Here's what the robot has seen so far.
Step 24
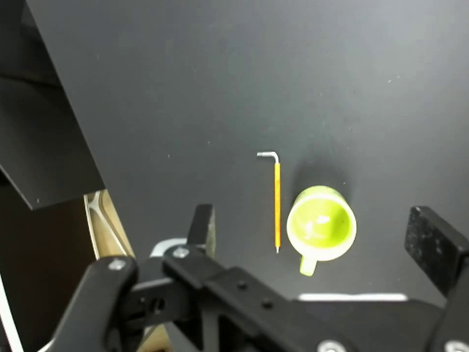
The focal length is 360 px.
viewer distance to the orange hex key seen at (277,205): 56 centimetres
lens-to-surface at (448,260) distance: 13 centimetres
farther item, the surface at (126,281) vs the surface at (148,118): the surface at (148,118)
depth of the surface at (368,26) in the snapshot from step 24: 51 centimetres
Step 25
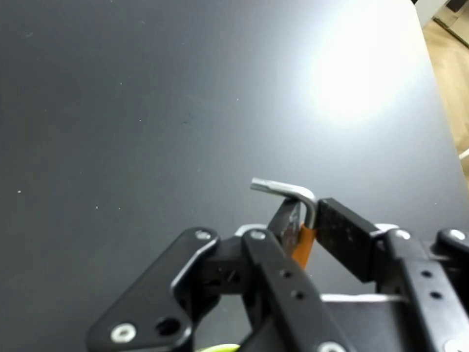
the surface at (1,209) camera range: 34 centimetres
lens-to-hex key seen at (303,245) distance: 12 centimetres
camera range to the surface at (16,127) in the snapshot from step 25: 38 centimetres
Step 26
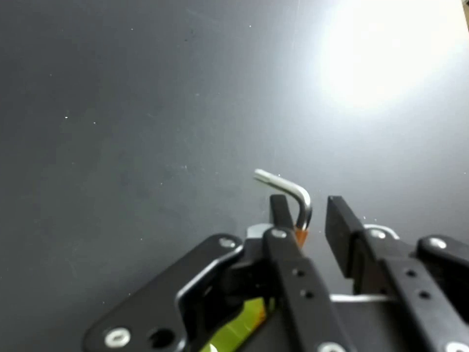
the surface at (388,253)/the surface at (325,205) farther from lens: the surface at (325,205)
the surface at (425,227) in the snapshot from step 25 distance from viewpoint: 46 centimetres
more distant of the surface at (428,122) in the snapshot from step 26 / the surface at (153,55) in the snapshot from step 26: the surface at (428,122) in the snapshot from step 26
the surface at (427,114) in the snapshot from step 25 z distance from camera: 56 centimetres
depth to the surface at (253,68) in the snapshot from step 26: 38 centimetres
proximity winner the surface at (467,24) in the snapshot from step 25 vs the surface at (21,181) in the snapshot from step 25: the surface at (21,181) in the snapshot from step 25
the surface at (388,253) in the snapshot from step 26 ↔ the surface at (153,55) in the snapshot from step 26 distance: 30 centimetres
